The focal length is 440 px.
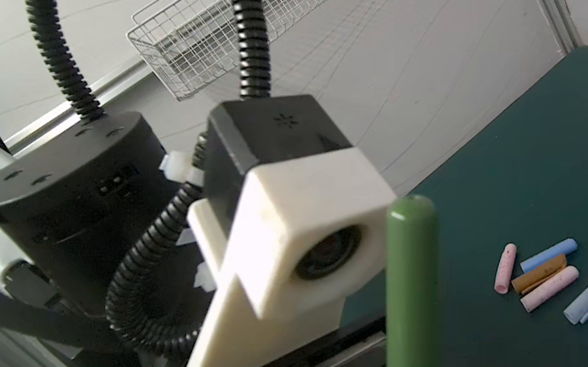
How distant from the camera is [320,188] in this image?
99 millimetres

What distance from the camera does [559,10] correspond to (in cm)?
73.8

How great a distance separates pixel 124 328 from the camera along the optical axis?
0.607 ft

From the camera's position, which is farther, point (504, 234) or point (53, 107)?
point (53, 107)

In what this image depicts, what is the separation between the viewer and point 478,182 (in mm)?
615

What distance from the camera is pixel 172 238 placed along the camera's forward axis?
16.7cm

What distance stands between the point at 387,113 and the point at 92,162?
64.5 centimetres

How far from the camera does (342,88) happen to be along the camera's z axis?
0.754 metres

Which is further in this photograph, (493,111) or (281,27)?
(493,111)

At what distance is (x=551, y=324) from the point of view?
34.4 cm

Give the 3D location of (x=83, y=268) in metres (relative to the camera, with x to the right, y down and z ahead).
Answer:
(-0.072, 0.028, 0.189)

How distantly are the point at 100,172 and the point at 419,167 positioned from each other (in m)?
0.684

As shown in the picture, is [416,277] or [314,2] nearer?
[416,277]

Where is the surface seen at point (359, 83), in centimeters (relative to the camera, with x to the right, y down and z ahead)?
(11.9, -16.3, 75.6)

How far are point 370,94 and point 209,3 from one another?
28.1 cm

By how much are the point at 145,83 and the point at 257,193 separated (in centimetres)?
67.7

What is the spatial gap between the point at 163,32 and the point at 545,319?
62.1cm

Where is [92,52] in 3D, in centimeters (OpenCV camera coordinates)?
(-26.9, -17.7, 71.7)

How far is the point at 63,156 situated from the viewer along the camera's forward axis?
19.2 cm

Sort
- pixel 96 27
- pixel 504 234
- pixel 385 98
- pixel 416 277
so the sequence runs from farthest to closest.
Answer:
pixel 385 98, pixel 96 27, pixel 504 234, pixel 416 277

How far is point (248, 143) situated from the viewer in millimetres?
100

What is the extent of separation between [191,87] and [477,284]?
489 mm

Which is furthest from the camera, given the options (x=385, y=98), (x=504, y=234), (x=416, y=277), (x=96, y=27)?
(x=385, y=98)
